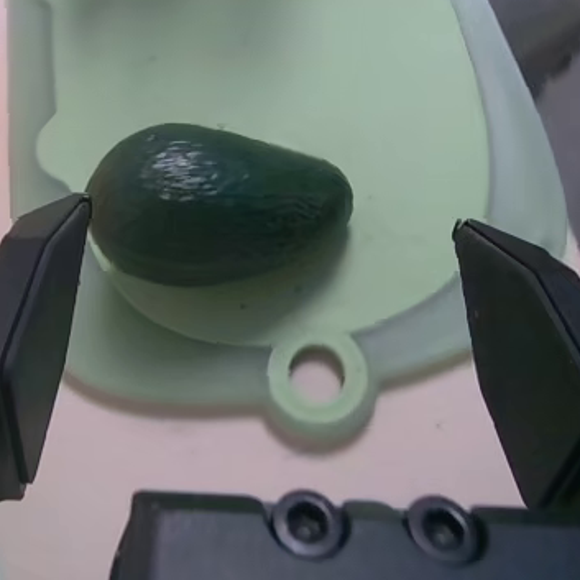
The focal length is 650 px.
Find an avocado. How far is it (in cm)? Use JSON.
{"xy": [196, 204], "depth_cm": 19.7}
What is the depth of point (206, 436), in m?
0.224
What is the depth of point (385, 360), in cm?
22.4
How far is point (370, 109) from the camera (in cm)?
26.6
